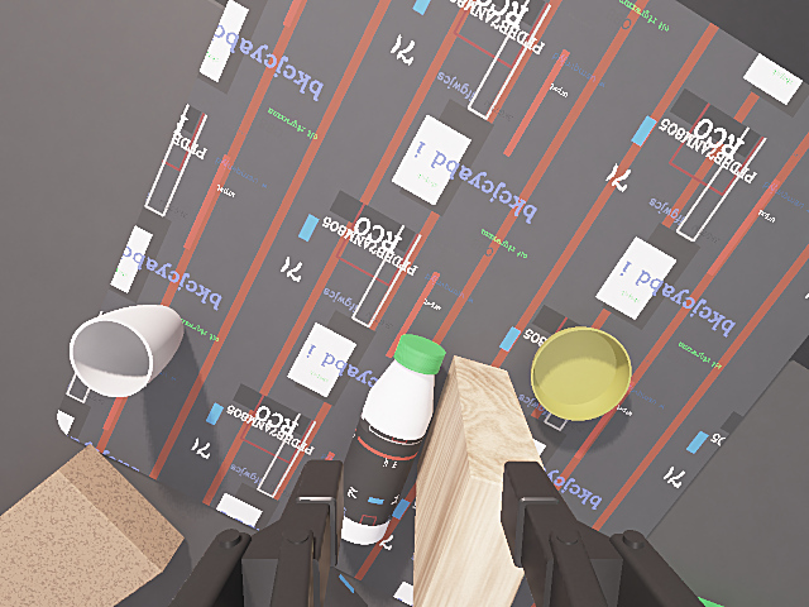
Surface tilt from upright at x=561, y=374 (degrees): 90 degrees
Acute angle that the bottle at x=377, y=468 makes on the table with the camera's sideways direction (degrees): 71 degrees
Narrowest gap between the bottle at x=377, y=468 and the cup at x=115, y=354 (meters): 0.125m
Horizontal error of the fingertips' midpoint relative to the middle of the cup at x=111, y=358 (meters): 0.180m
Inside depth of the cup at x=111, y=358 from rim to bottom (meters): 0.058m
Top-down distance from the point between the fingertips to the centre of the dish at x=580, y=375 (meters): 0.107m
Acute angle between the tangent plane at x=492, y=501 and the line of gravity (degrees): 90 degrees
